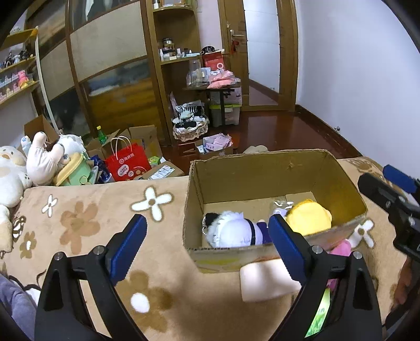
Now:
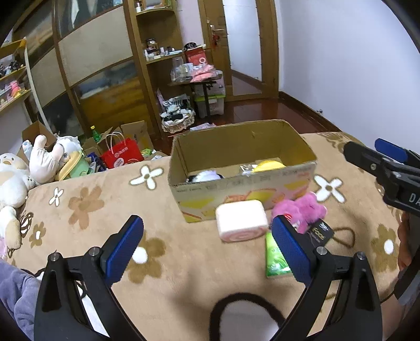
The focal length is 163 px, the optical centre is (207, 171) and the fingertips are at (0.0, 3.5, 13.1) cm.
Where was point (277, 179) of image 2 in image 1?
[323, 237]
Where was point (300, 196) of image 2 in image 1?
[336, 246]
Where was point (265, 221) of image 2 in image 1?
[299, 287]
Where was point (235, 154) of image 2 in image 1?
[264, 186]
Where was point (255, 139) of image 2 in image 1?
[291, 171]
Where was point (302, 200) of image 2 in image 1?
[339, 253]
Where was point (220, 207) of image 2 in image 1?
[246, 268]
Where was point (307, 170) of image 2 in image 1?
[355, 224]
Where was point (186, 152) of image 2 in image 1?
[206, 182]
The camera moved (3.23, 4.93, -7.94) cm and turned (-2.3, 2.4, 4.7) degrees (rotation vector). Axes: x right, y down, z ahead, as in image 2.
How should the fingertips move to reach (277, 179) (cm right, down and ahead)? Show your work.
Same point in image 1: (323, 237)
Lens distortion: too large to triangulate
Depth by eye ≈ 23.1 cm
Right of the camera ≈ 10.5 cm
Down from the camera ≈ 1.2 cm
From the fingertips = (right, down, depth) - fingertips = (10.5, 1.2, 23.1) - (0.0, 3.5, 13.1) = (10.5, -2.3, 10.0) cm
Would closing now pinch that exact spot? no
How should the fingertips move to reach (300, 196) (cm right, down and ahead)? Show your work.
Same point in image 1: (336, 246)
Lens distortion: too large to triangulate
Depth by eye ≈ 27.8 cm
Right of the camera ≈ 18.2 cm
Down from the camera ≈ 5.0 cm
From the fingertips = (right, down, depth) - fingertips = (18.2, 5.0, 27.8) - (0.0, 3.5, 13.1) = (18.2, 1.5, 14.7) cm
Would closing now pinch that exact spot? no
